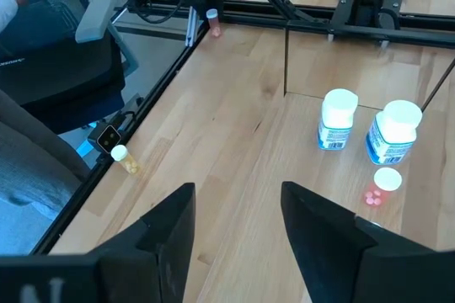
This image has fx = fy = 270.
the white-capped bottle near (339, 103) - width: 4 cm.
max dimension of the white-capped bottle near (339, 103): 9 cm.
